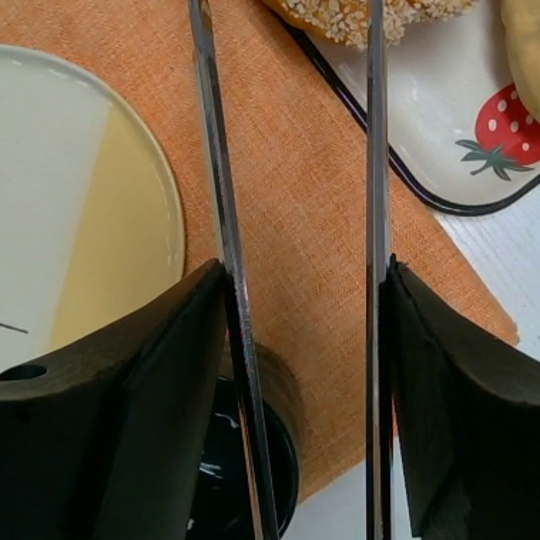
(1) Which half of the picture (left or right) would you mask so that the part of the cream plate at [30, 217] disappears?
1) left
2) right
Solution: 1
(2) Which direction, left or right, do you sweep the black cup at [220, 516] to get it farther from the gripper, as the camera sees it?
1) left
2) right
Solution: 1
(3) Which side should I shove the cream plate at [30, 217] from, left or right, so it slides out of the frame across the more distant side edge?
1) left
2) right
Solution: 1
